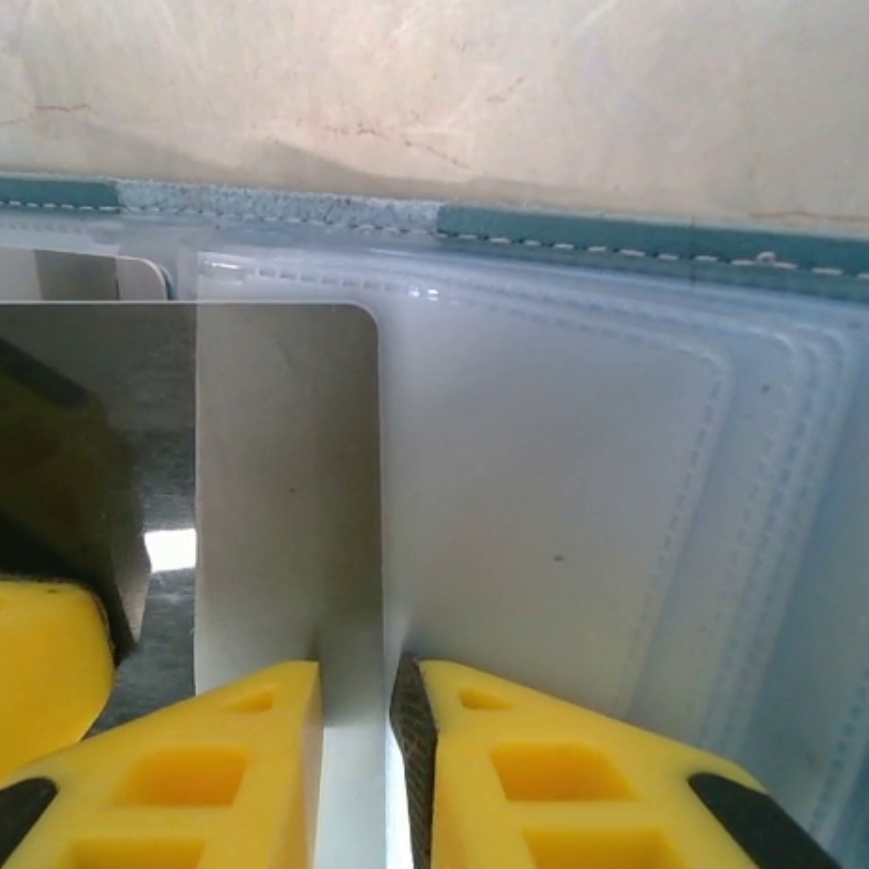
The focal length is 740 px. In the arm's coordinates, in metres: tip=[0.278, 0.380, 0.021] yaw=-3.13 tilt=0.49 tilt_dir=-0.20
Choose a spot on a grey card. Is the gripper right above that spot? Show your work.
Grey card: at (288, 493)
Where the gripper would land: (366, 698)
Error right in the picture ≈ -0.008 m
Error up in the picture ≈ 0.028 m
Picture right, in the arm's axes = (cos(yaw), sin(yaw)) = (cos(-3.13), sin(-3.13)) = (-1.000, -0.012)
Picture up, in the arm's axes = (-sin(yaw), cos(yaw)) = (0.012, -1.000)
Move = error right × picture right + error up × picture up = -0.008 × (-1.000, -0.012) + 0.028 × (0.012, -1.000) = (0.008, -0.028) m
New position = tip + move = (0.278, 0.380) + (0.008, -0.028) = (0.286, 0.352) m
Distance to move = √(0.008² + (-0.028)²) = 0.029 m
Lined up (within 0.02 m)? 0.029 ≥ 0.02, so no
